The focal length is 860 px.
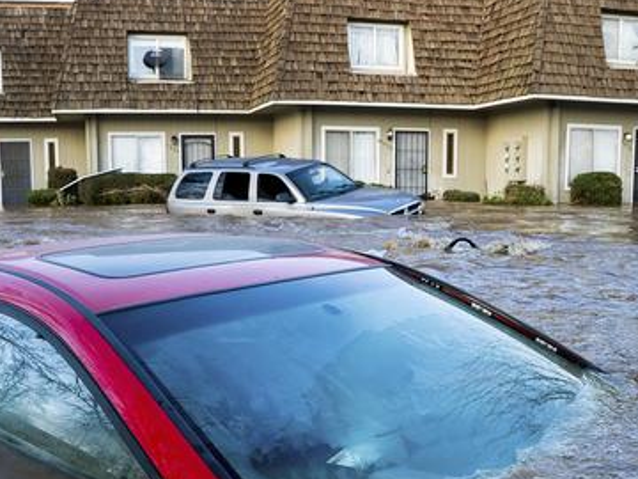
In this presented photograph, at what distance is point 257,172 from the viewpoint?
14.6 m

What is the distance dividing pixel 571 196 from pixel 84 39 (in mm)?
14048

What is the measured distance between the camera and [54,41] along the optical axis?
27538 mm

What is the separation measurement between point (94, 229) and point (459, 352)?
41.3 ft

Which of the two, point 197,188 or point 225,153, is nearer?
point 197,188

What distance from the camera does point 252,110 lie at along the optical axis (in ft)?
80.3

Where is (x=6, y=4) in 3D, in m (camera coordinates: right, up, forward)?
(-9.96, 7.47, 27.40)

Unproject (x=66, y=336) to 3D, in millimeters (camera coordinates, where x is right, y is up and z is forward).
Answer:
(-746, -285, 2518)

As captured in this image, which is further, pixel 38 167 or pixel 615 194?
pixel 38 167

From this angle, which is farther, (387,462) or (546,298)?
(546,298)

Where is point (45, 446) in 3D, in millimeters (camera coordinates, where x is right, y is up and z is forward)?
(-870, -656, 2695)

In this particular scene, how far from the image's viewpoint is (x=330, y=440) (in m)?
2.45

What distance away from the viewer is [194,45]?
25.2 m

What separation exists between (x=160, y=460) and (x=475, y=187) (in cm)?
2378

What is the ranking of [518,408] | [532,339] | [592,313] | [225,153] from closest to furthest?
[518,408], [532,339], [592,313], [225,153]

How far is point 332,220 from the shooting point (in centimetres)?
1359

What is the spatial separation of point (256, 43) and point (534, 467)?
78.7 feet

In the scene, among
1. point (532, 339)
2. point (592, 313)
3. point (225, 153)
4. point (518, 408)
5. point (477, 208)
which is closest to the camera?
point (518, 408)

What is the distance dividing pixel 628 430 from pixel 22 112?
25.7 m

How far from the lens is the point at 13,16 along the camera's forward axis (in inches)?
1076

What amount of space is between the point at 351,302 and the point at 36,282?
1074 millimetres

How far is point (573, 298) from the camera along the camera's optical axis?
7.35m

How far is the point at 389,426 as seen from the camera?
2582mm
